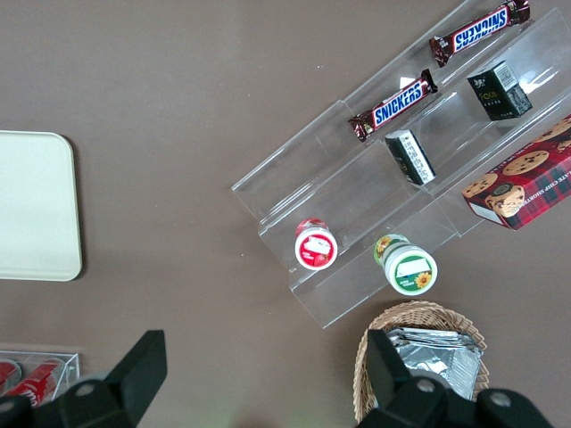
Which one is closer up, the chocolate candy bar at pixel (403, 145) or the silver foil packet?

The chocolate candy bar sits closer.

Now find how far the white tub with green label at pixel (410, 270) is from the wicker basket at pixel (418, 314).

It's about 29.0 cm.

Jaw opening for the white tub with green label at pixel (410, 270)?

It's about 4.8 cm across.

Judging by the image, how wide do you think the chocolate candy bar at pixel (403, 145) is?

Around 3.7 cm, I'd say.

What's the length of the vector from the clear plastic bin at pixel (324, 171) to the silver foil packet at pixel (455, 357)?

Around 37.1 cm, point to point.

